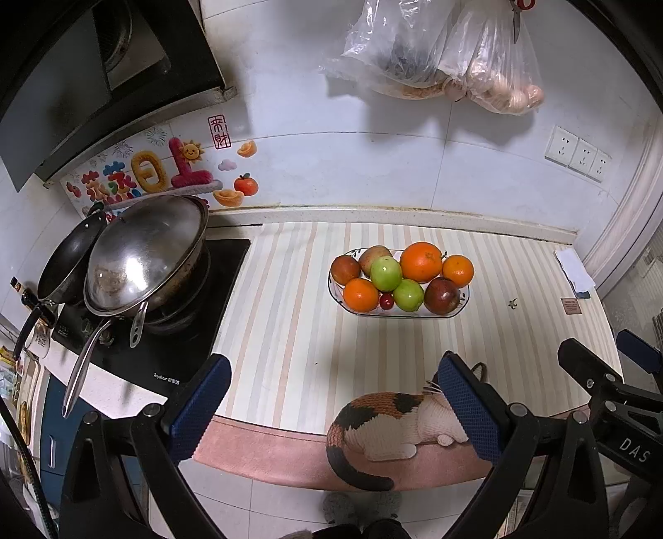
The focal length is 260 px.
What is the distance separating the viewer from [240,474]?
29.8 cm

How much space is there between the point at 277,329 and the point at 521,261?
0.61 metres

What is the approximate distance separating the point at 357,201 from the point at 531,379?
0.55 metres

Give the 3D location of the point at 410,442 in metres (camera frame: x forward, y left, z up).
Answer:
(0.322, -0.119, -0.249)

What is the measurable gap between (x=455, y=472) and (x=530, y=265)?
526 mm

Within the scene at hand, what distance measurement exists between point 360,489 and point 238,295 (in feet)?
1.41

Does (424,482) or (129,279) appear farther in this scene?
(129,279)

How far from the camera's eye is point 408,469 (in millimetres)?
295

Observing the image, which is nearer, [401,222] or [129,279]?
[129,279]

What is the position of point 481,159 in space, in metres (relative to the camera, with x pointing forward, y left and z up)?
(0.444, -0.327, 0.269)

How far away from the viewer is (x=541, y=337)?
1.311ft

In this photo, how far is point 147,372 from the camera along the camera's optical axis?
39.3 centimetres

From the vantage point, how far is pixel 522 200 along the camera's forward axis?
1.648ft

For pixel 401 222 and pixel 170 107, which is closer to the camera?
pixel 170 107

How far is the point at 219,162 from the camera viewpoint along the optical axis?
50.7cm

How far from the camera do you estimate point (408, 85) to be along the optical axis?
0.941ft

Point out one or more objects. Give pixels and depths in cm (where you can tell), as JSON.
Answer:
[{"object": "dark red apple", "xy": [442, 295], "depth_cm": 41.0}, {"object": "small red fruit", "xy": [387, 301], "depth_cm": 44.6}, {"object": "black cooktop", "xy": [165, 353], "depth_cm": 42.1}, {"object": "white oval plate", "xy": [337, 299], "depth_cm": 45.6}, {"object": "steel wok", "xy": [145, 257], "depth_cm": 35.0}, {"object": "black pan", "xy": [66, 265]}]

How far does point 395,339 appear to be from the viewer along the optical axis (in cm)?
43.3
